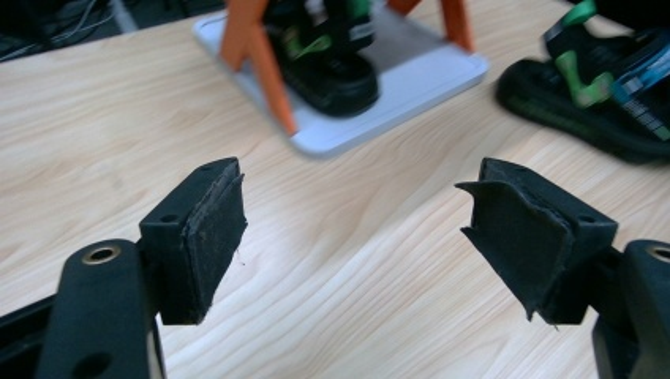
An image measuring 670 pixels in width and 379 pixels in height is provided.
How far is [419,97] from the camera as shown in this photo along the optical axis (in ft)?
1.11

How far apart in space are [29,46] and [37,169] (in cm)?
178.9

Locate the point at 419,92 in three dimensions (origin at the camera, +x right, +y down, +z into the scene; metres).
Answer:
(0.084, -0.098, 0.343)

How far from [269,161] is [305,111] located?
0.206 ft

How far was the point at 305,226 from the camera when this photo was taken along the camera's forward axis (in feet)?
0.83

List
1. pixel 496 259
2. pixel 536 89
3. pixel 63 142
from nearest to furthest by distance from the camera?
pixel 496 259
pixel 63 142
pixel 536 89

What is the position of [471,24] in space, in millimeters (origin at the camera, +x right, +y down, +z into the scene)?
(184, -223, 459)

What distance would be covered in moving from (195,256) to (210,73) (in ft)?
1.09

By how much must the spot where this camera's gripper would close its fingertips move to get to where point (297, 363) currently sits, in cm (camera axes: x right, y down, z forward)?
(-2.6, 10.5, 8.8)

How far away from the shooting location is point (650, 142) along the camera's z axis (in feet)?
0.96

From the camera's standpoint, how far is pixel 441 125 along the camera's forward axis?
32.9 centimetres

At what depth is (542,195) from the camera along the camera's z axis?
82 millimetres

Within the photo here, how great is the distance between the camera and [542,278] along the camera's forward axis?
3.10 inches

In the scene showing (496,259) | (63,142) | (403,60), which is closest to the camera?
(496,259)

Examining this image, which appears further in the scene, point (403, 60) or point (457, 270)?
point (403, 60)

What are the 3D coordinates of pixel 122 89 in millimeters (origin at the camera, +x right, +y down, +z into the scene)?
(-211, -100, 338)

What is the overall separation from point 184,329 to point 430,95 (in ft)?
0.95

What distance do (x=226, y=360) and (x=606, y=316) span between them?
7.32 inches

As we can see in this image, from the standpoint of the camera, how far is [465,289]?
0.23 m

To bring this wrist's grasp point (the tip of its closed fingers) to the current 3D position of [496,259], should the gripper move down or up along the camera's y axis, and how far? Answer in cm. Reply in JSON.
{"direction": "down", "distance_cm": 2.4}

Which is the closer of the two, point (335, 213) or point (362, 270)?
point (362, 270)

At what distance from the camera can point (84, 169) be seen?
0.898 feet

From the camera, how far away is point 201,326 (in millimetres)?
206

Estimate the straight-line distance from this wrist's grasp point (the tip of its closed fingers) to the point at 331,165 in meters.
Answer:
0.18

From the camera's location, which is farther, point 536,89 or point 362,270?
point 536,89

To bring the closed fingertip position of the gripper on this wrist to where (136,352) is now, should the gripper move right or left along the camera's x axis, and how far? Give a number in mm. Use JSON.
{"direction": "left", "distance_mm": 33}

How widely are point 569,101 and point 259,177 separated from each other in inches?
11.33
